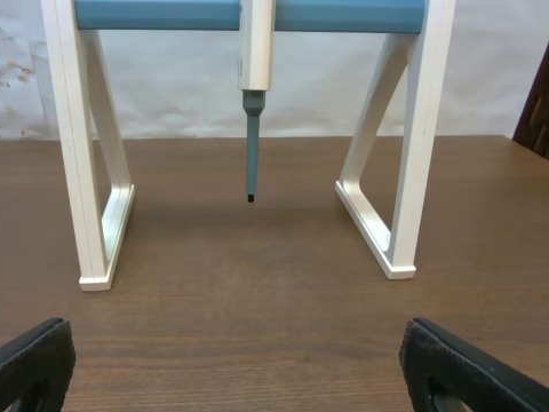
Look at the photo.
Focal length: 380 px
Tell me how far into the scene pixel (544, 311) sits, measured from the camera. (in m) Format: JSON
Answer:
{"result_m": 0.352}
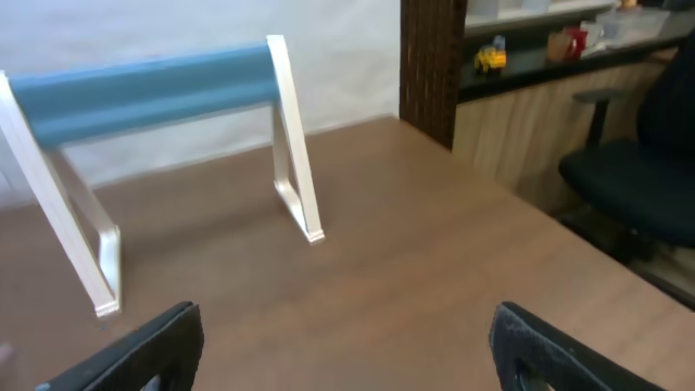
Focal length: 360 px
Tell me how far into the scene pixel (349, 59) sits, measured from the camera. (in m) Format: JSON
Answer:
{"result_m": 0.806}
